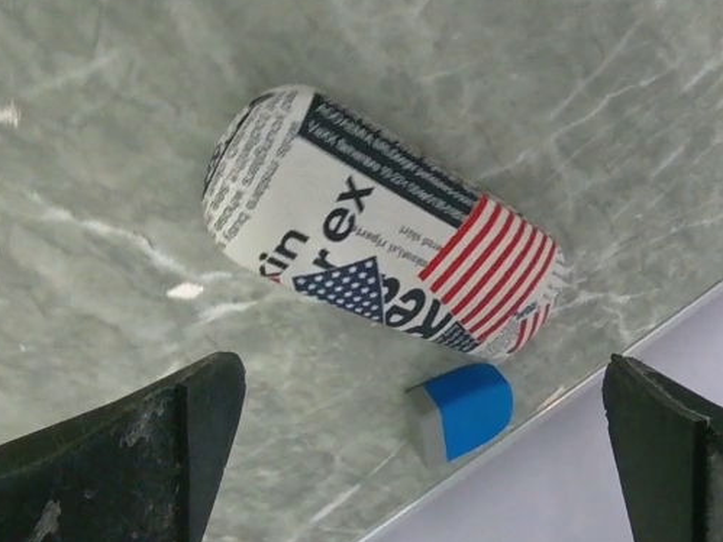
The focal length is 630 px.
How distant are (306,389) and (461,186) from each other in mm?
120

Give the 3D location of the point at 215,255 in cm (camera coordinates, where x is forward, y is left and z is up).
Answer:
(23.5, 5.1, 0.5)

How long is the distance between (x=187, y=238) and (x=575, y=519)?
0.28 m

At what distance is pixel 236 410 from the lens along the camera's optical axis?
0.505ft

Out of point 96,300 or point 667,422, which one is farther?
point 96,300

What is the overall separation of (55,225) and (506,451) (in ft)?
1.00

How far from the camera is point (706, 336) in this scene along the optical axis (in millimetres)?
397

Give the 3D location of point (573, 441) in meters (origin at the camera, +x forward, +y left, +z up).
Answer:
(0.395, -0.138, -0.112)

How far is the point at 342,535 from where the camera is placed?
351mm

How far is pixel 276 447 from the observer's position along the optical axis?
0.30 metres

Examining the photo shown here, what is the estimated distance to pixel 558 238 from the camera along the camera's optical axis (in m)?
0.29

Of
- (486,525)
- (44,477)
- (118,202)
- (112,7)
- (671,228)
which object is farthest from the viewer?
(486,525)

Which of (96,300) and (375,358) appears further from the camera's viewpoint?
(375,358)

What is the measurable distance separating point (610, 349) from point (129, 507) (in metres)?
0.31

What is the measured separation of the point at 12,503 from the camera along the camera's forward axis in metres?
0.08

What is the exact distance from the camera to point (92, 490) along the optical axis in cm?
9.2

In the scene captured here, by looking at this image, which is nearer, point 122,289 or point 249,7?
point 249,7

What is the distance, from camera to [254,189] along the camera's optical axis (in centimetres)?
19.0

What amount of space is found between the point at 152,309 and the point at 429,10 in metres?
0.14

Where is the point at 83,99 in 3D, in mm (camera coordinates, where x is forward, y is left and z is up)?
(194, 79, 49)

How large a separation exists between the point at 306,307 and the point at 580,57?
149 mm

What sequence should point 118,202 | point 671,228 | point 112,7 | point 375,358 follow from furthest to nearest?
1. point 671,228
2. point 375,358
3. point 118,202
4. point 112,7

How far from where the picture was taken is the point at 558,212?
0.930ft
